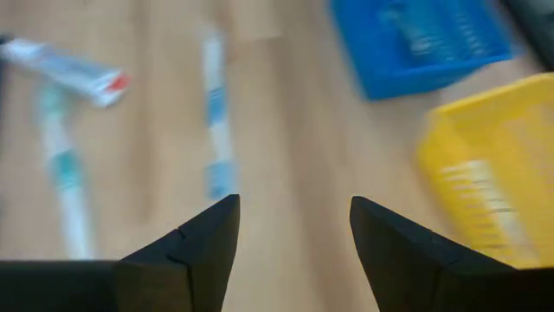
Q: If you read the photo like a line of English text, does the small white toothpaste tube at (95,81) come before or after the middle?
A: before
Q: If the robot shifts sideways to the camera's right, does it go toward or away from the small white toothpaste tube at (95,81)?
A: away from
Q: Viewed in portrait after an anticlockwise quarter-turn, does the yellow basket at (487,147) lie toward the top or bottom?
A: top
